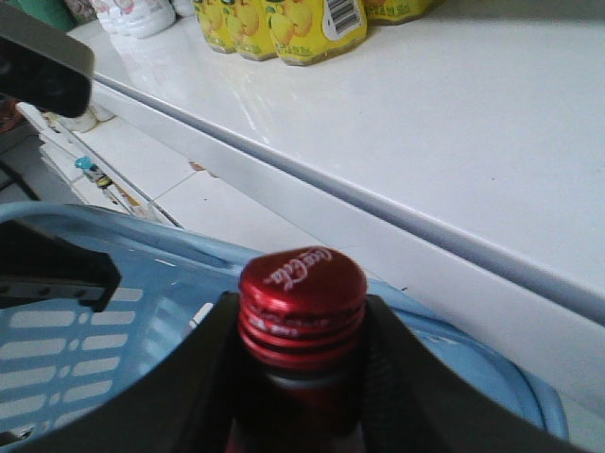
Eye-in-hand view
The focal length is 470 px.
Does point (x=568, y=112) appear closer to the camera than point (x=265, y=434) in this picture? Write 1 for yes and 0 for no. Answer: 0
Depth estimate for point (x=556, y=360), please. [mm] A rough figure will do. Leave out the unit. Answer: 144
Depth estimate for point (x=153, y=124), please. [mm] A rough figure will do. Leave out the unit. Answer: 391
